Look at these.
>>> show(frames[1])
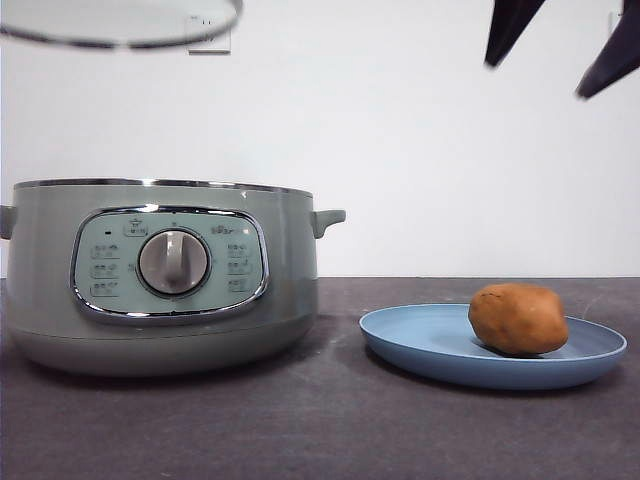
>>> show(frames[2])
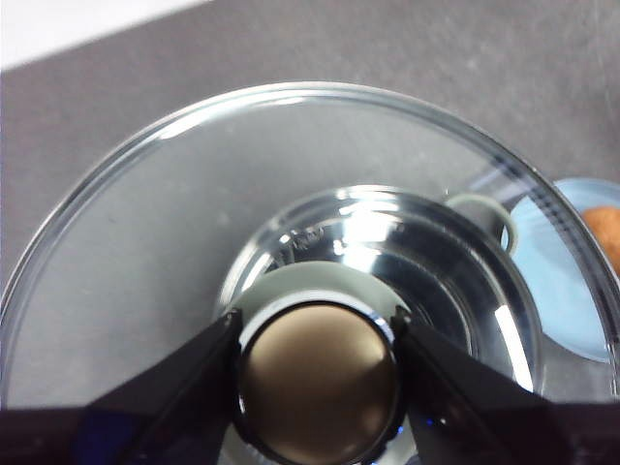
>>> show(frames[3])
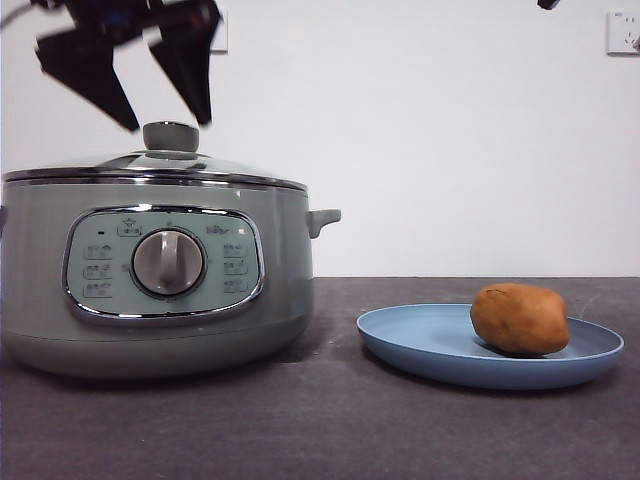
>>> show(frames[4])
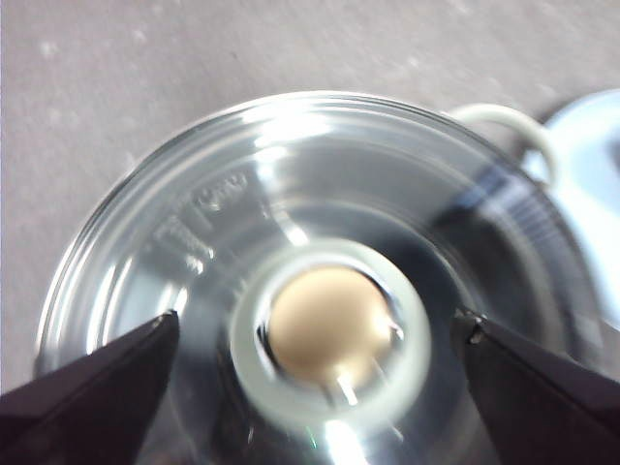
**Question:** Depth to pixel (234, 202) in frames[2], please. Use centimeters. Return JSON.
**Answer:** {"answer_cm": 52.8}

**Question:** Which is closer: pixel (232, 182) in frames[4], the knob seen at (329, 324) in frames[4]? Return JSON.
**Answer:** {"answer": "knob seen at (329, 324) in frames[4]"}

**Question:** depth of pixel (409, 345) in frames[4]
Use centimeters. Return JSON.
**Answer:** {"answer_cm": 15.9}

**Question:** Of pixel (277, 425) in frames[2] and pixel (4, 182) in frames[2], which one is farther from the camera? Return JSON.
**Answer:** {"answer": "pixel (4, 182) in frames[2]"}

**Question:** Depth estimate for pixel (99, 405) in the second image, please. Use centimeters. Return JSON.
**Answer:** {"answer_cm": 7.9}

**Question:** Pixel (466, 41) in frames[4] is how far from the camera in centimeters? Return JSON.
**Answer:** {"answer_cm": 39.7}

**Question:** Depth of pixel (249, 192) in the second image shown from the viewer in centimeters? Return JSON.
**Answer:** {"answer_cm": 53.3}

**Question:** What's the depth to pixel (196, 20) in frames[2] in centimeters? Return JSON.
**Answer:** {"answer_cm": 63.9}

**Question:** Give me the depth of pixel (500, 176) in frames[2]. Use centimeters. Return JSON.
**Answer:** {"answer_cm": 17.2}

